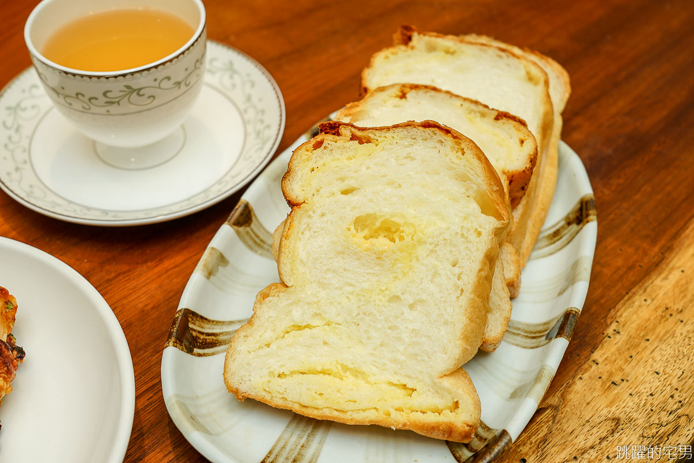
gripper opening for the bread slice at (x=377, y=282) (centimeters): 9
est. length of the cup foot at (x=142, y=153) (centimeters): 5
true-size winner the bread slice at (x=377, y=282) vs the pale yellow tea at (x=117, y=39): bread slice
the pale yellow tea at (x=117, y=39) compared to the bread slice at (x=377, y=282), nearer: bread slice
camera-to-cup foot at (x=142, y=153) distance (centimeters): 45
